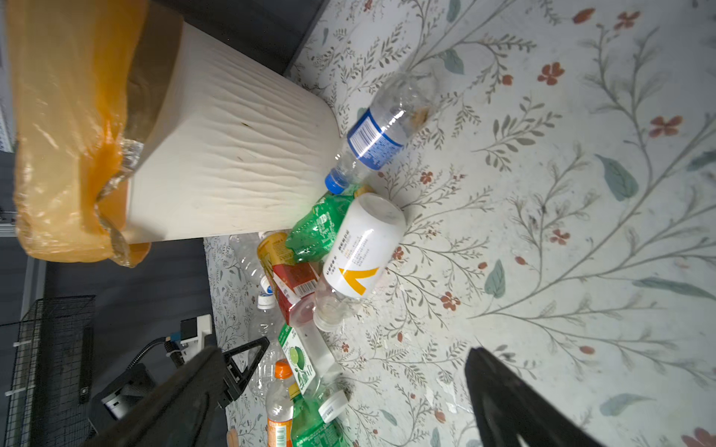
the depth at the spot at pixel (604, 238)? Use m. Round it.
0.18 meters.
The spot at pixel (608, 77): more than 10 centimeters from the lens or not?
Yes.
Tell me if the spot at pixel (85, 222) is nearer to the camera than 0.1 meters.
No.
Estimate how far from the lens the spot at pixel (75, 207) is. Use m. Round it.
0.19 meters.
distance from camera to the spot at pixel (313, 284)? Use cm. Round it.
36 centimeters.
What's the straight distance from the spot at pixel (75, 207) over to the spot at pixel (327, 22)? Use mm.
401 millimeters.
